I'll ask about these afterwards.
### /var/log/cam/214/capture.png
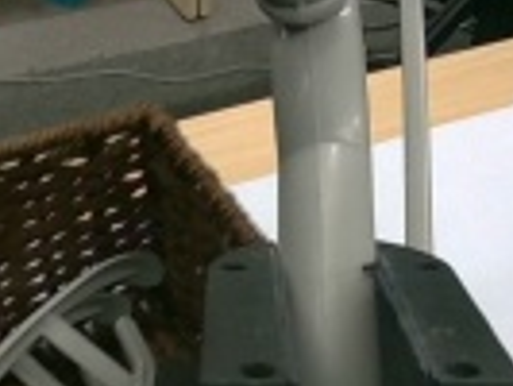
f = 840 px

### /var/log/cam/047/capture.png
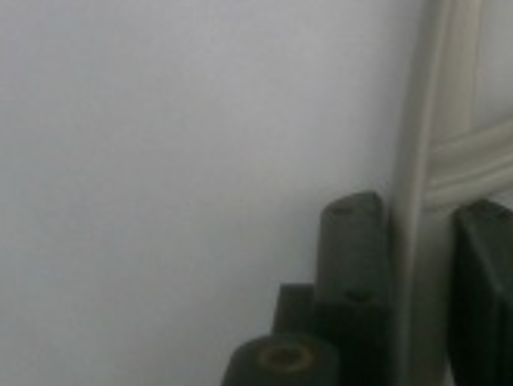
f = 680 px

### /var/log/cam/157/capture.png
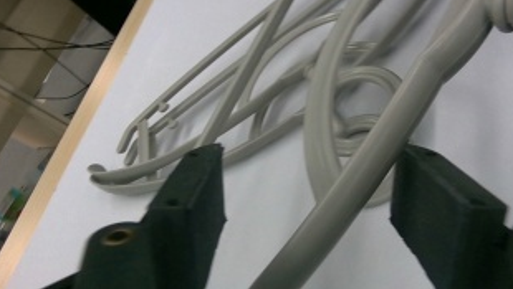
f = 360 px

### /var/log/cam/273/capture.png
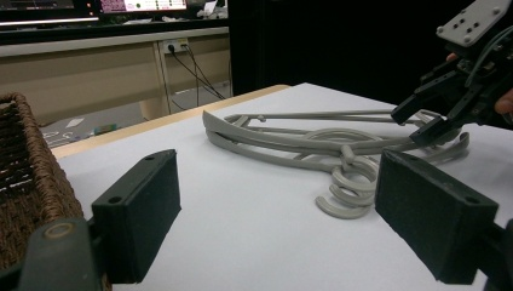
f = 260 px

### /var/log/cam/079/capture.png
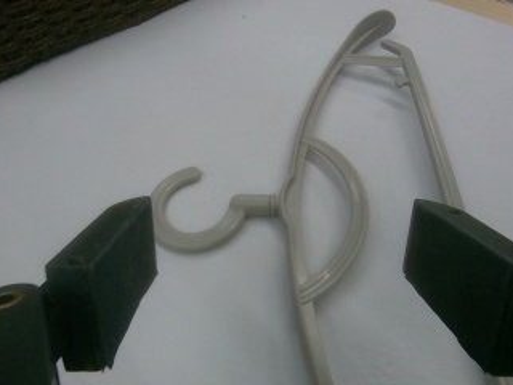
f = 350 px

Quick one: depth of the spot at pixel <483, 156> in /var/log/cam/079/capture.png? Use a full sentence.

Looking through the camera, the spot at pixel <483, 156> in /var/log/cam/079/capture.png is about 24.3 centimeters away.

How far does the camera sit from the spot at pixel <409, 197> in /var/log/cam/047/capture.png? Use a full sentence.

The estimated depth of the spot at pixel <409, 197> in /var/log/cam/047/capture.png from the camera is 8.8 centimeters.

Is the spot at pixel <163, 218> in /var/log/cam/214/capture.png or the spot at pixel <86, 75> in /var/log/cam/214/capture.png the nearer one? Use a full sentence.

In the comparison between the spot at pixel <163, 218> in /var/log/cam/214/capture.png and the spot at pixel <86, 75> in /var/log/cam/214/capture.png, the closer to the camera is the spot at pixel <163, 218> in /var/log/cam/214/capture.png.

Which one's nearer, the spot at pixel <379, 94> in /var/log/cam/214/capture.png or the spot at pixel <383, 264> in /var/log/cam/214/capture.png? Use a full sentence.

When the spot at pixel <379, 94> in /var/log/cam/214/capture.png and the spot at pixel <383, 264> in /var/log/cam/214/capture.png are compared by distance to the camera, the closer is the spot at pixel <383, 264> in /var/log/cam/214/capture.png.

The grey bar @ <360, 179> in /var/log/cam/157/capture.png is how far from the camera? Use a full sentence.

The grey bar @ <360, 179> in /var/log/cam/157/capture.png lies at roughly 8.7 centimeters from the camera.

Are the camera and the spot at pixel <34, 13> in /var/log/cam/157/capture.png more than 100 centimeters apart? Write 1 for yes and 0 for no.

1

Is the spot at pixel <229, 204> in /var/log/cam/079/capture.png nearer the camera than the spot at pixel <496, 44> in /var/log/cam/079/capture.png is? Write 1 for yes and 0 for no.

1

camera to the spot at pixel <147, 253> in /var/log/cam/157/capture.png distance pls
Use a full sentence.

The scene depth at the spot at pixel <147, 253> in /var/log/cam/157/capture.png is 6.6 centimeters.

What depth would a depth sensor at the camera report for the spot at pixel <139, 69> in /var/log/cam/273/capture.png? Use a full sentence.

Looking through the camera, the spot at pixel <139, 69> in /var/log/cam/273/capture.png is about 154.7 centimeters away.

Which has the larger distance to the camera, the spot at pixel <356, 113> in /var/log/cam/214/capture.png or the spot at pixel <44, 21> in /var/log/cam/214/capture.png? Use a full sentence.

Of the spot at pixel <356, 113> in /var/log/cam/214/capture.png and the spot at pixel <44, 21> in /var/log/cam/214/capture.png, the one with the larger depth is the spot at pixel <44, 21> in /var/log/cam/214/capture.png.

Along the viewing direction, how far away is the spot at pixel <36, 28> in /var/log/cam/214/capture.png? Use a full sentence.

The distance between the lens and the spot at pixel <36, 28> in /var/log/cam/214/capture.png is 181.6 centimeters.

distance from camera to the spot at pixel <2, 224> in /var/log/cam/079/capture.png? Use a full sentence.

The camera is separated from the spot at pixel <2, 224> in /var/log/cam/079/capture.png by 21.9 centimeters.

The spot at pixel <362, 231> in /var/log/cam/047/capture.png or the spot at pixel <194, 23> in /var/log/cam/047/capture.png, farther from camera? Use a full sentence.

Between the spot at pixel <194, 23> in /var/log/cam/047/capture.png and the spot at pixel <362, 231> in /var/log/cam/047/capture.png, the one that lies farther from the camera is the spot at pixel <194, 23> in /var/log/cam/047/capture.png.

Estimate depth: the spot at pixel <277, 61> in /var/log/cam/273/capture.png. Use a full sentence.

The spot at pixel <277, 61> in /var/log/cam/273/capture.png appears at a camera distance of 147.1 centimeters.

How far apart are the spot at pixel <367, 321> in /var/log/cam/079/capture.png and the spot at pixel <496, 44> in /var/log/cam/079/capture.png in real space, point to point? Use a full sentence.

The spot at pixel <367, 321> in /var/log/cam/079/capture.png and the spot at pixel <496, 44> in /var/log/cam/079/capture.png are 30.2 centimeters apart.

